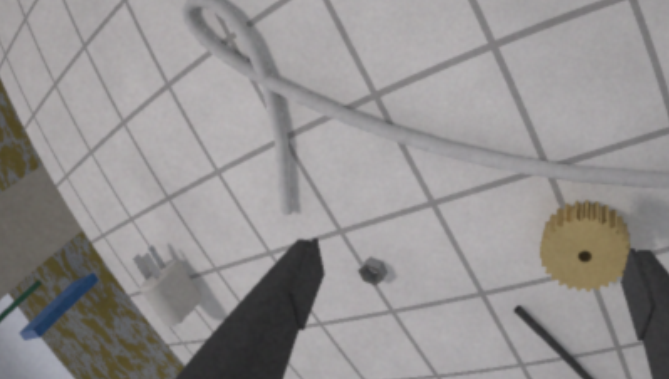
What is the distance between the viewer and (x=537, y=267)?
0.220m

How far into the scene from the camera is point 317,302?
30.2cm

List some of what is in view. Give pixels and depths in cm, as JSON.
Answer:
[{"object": "nut", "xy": [369, 274], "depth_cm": 26.6}, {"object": "gear", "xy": [586, 245], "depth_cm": 18.7}, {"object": "charger", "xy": [166, 287], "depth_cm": 32.8}]

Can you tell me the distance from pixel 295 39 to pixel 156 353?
9.033 feet

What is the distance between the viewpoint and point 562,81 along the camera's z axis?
0.174 metres

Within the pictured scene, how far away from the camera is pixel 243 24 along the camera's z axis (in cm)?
22.4

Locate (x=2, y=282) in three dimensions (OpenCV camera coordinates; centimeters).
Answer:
(-95.2, 24.7, 118.0)

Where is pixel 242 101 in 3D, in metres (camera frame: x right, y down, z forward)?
(-0.048, -0.044, 0.251)

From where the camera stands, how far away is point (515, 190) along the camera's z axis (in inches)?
8.10

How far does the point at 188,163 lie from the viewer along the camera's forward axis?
0.293 metres

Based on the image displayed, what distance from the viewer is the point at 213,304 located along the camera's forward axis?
1.172 feet

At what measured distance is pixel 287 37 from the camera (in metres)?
0.221
